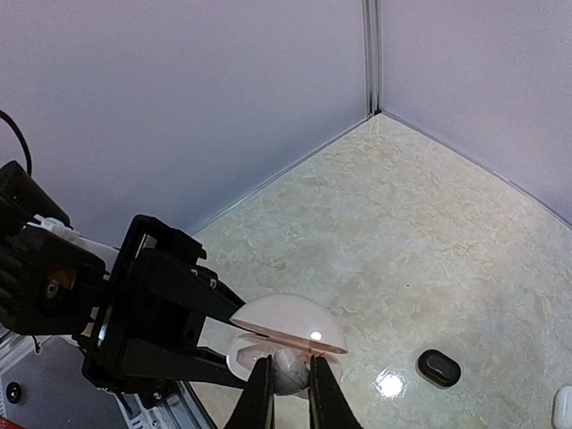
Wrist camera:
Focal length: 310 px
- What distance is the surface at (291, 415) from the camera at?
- roughly 35.6 cm
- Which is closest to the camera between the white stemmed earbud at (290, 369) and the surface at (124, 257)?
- the white stemmed earbud at (290, 369)
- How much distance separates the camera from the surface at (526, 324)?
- roughly 35.7 cm
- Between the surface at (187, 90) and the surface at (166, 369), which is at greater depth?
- the surface at (187, 90)
